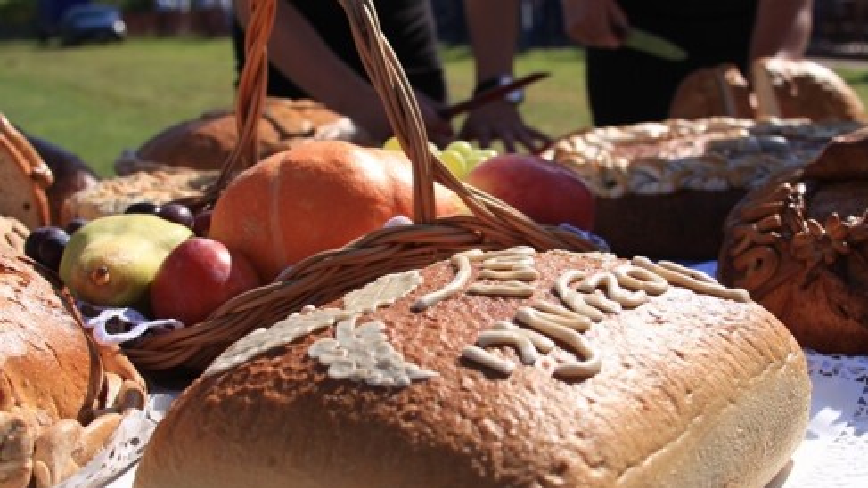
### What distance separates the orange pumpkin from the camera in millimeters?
It's about 1161 mm away.

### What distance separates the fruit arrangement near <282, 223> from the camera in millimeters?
It's about 1169 mm away.

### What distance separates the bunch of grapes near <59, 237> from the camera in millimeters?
It's about 1209 mm away.

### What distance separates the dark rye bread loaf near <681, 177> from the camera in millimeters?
It's about 1536 mm away.

